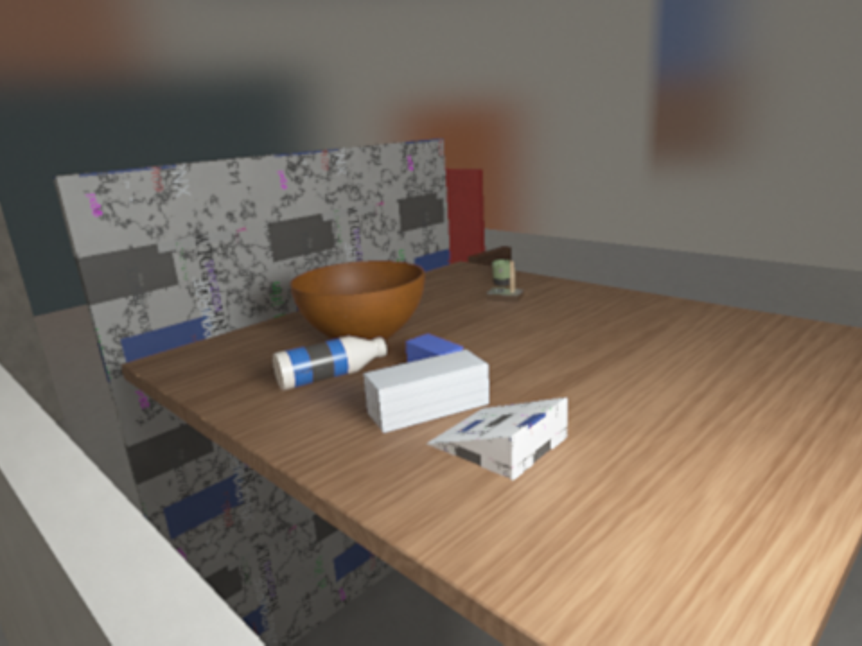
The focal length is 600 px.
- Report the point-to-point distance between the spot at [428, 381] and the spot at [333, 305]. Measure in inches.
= 10.7
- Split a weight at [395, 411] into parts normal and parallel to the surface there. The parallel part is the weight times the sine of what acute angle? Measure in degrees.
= 90
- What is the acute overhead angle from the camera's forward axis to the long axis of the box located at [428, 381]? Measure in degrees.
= 67
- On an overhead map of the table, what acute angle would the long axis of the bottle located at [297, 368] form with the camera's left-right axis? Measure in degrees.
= 28
